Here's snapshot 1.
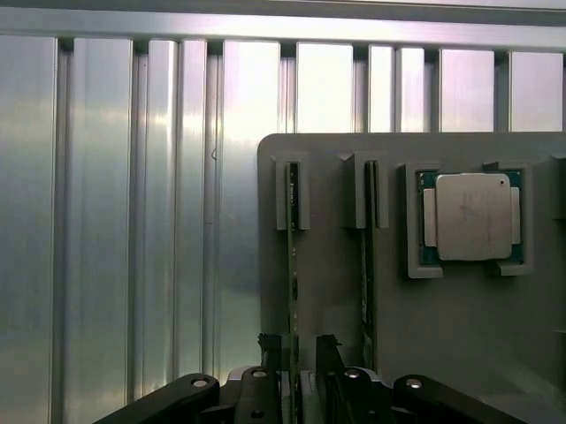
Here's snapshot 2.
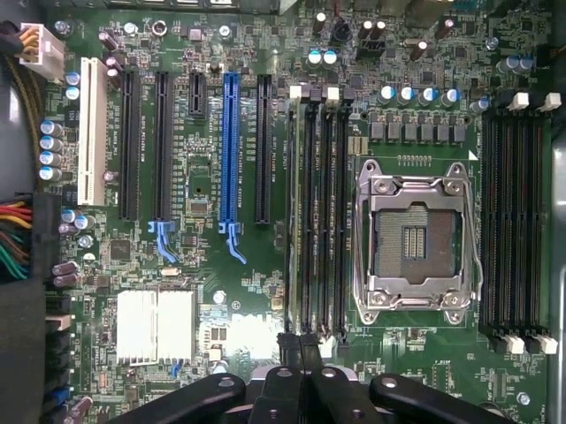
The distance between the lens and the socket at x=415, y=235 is 22 centimetres.
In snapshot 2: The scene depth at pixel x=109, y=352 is 22 centimetres.
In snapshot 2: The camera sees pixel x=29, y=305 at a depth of 18 centimetres.
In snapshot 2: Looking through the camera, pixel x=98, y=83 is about 21 centimetres away.
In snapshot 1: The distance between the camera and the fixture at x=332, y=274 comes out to 18 centimetres.
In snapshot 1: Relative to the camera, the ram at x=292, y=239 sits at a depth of 16 centimetres.
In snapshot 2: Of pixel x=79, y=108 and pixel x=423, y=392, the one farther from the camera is pixel x=79, y=108.
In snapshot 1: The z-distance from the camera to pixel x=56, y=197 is 18 centimetres.
